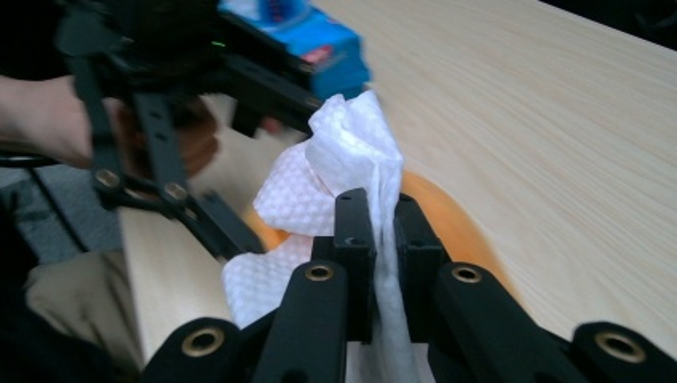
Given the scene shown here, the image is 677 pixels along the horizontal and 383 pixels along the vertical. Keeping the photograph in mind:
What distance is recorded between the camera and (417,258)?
0.247 feet

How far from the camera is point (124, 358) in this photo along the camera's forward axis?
296 millimetres

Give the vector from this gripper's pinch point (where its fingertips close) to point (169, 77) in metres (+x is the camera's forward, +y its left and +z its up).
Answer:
(0.043, 0.084, 0.058)

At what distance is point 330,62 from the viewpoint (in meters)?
0.300

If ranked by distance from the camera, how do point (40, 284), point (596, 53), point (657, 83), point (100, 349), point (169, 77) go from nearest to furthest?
point (169, 77) → point (100, 349) → point (40, 284) → point (657, 83) → point (596, 53)

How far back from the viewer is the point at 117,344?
29.9 cm

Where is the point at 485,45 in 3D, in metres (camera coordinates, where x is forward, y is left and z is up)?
(0.427, -0.181, 0.181)

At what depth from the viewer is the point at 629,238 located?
9.23 inches

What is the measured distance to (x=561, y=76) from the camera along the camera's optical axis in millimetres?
375

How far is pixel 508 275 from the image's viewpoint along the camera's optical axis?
0.721 feet

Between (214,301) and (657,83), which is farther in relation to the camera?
(657,83)

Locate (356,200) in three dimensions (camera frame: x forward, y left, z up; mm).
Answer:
(94, -5, -2)

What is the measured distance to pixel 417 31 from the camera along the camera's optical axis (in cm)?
45.8

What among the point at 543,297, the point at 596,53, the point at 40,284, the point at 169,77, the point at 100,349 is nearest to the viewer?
the point at 169,77

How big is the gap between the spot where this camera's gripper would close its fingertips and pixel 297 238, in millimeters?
32

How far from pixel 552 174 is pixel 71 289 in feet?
1.394

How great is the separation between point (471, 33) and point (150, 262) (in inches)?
17.58

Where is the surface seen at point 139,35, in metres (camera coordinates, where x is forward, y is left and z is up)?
(0.145, 0.083, 0.066)

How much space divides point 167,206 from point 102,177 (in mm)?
24

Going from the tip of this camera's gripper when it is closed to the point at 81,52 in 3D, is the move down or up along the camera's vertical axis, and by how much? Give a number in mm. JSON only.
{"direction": "up", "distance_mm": 63}

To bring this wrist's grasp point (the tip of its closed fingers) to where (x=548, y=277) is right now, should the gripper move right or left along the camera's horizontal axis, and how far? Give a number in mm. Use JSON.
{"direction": "right", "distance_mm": 124}

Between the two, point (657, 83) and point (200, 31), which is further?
point (657, 83)

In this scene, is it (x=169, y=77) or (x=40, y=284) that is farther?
(x=40, y=284)

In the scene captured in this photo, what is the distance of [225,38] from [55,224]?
124.6 cm

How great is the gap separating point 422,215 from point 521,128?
0.913 feet

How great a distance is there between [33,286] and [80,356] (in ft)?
0.319

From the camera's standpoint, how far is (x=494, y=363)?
0.047 metres
